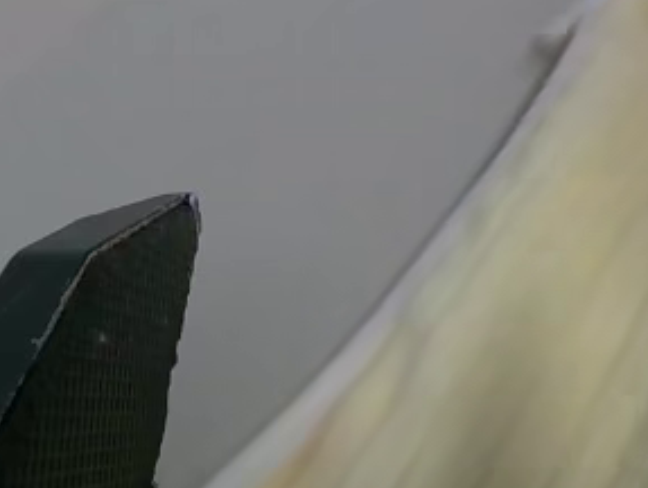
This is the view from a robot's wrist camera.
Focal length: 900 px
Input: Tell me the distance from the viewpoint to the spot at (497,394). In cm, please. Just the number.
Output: 18.0
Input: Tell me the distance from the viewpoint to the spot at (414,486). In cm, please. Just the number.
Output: 17.6
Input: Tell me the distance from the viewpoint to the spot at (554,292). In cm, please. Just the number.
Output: 18.8
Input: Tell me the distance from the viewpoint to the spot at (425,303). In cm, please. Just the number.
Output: 19.9
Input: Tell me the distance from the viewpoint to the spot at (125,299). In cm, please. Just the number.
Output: 8.6
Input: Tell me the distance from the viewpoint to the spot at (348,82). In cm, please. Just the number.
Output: 26.0
